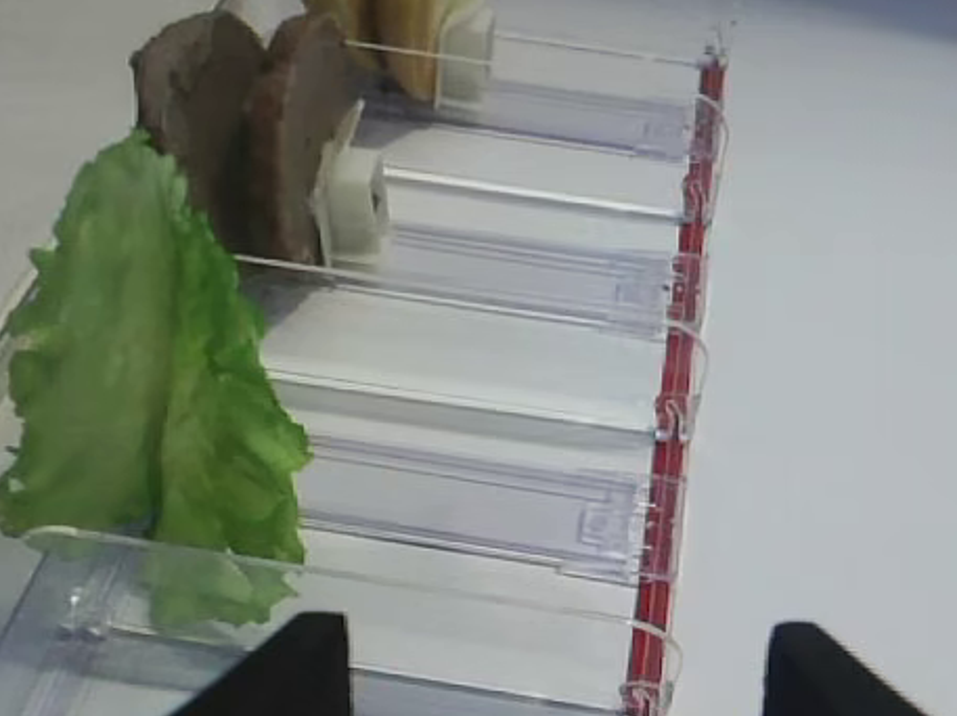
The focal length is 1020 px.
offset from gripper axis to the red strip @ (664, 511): Right by 33 millimeters / down by 72 millimeters.
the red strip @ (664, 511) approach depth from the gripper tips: 202 millimeters.
